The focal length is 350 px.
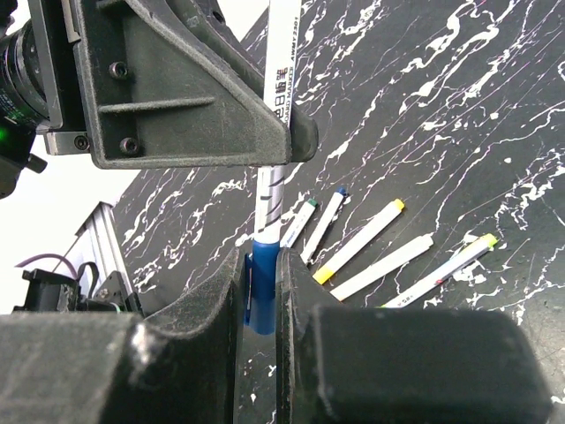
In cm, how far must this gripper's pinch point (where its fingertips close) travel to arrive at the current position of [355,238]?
19.7

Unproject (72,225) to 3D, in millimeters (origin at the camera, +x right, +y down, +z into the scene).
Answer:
(-442, 22, 723)

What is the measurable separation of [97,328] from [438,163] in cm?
33.6

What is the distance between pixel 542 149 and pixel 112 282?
0.587 meters

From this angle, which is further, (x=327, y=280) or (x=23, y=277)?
(x=23, y=277)

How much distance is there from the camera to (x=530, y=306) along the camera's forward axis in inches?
9.40

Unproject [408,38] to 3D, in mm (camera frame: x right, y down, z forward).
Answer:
(148, -209, 406)

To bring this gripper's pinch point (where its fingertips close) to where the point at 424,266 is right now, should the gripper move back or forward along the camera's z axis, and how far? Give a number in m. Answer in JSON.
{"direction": "forward", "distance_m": 0.143}

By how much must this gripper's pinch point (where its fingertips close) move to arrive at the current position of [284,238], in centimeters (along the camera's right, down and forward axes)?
(1.0, 0.9, 23.2)

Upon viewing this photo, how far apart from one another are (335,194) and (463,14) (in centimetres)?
24.1

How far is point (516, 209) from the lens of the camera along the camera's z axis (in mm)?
268

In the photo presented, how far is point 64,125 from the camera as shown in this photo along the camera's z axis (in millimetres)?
137

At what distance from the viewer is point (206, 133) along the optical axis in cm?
12.9

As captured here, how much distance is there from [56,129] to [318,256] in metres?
0.267

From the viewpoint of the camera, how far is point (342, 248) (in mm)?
335

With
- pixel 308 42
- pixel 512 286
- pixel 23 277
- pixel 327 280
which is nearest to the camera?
pixel 512 286

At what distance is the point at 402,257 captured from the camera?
300 millimetres

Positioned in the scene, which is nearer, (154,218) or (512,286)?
(512,286)

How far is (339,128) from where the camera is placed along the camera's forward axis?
413mm

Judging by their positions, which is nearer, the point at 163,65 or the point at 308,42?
the point at 163,65

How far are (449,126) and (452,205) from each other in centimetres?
8.3

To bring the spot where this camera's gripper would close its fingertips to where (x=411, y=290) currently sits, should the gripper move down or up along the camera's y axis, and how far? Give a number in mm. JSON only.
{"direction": "down", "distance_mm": 44}

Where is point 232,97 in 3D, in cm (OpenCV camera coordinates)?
(-1.7, -4.1, 12.0)

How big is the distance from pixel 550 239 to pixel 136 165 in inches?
10.87

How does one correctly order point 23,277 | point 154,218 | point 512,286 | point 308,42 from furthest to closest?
point 154,218
point 308,42
point 23,277
point 512,286

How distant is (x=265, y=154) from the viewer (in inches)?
4.67

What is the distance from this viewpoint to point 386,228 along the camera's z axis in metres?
0.327
